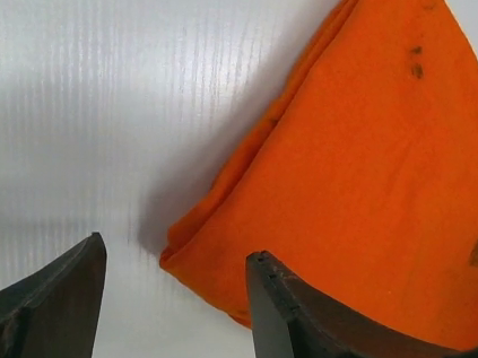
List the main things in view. Orange cloth, pale surface, dark gripper fingers
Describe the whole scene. A folded piece of bright orange fabric lies on a pale, smooth surface, with one corner pointing toward the lower left. Two dark gripper fingers reach in from the bottom edge, one of them overlapping the fabric in the view.
Operator question: is the spot at pixel [379, 166] on the right of the gripper? Answer yes or no. yes
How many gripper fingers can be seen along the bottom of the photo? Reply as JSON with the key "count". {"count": 2}
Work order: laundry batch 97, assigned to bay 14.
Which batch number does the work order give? The work order gives batch number 97.
